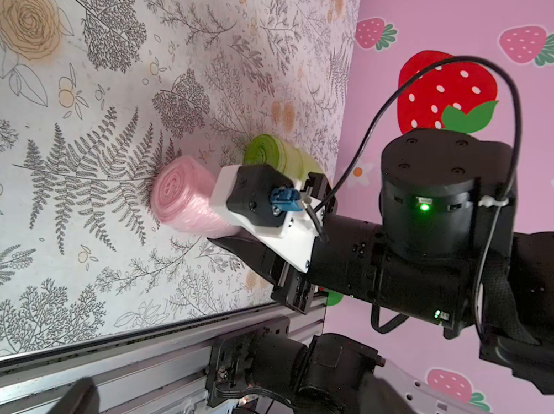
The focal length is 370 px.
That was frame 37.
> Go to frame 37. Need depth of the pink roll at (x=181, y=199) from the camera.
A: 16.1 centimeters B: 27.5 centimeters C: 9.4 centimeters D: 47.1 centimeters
B
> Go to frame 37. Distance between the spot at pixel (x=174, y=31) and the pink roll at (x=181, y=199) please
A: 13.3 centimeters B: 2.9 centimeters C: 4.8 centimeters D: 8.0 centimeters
A
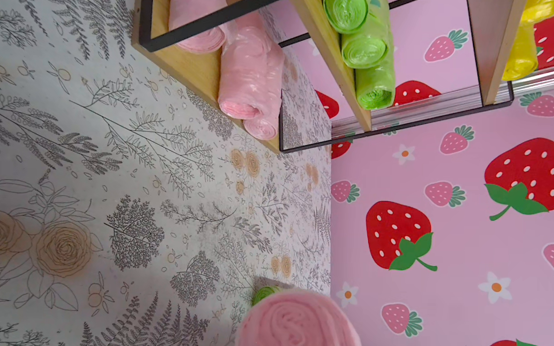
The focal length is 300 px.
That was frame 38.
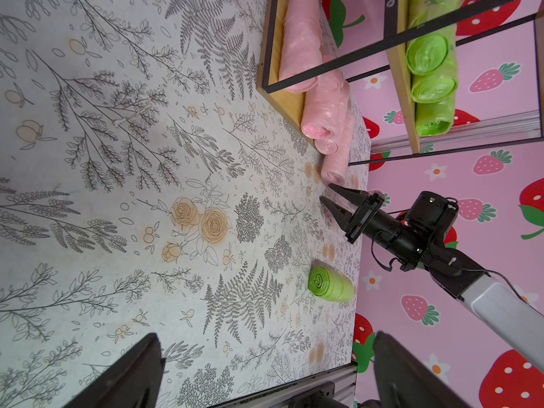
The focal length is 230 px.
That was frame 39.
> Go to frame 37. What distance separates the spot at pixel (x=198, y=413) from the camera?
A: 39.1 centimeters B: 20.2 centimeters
A
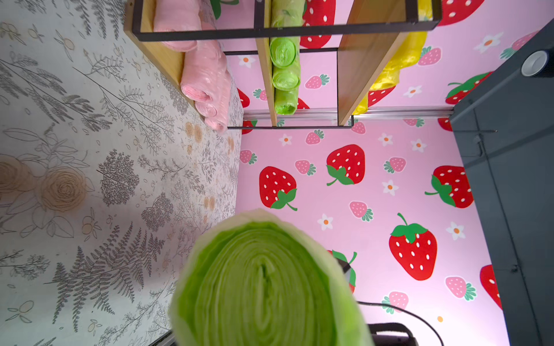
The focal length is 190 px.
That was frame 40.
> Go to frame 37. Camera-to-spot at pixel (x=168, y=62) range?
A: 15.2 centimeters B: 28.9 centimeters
B
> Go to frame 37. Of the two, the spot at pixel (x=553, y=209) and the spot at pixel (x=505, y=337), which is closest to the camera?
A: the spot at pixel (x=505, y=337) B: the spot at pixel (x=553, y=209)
A
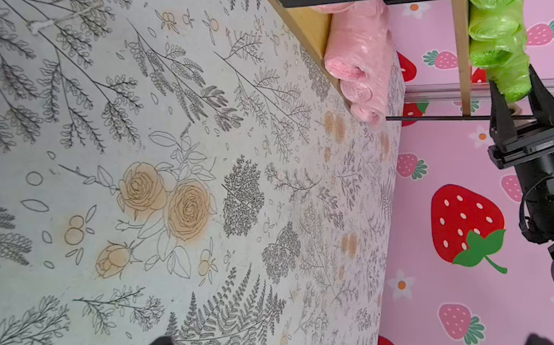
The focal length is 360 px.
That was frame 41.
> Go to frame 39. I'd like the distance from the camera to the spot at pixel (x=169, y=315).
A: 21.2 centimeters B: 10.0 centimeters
A
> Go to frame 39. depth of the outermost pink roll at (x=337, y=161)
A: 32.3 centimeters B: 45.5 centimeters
B
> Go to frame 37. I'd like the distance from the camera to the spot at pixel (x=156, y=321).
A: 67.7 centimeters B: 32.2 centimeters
B
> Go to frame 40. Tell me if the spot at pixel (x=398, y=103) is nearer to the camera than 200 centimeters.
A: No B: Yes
B
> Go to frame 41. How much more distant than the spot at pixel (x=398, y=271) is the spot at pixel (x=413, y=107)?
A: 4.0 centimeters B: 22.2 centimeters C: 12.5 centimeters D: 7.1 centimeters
C
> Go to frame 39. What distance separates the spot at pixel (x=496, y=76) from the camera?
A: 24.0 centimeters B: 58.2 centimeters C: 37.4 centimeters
B
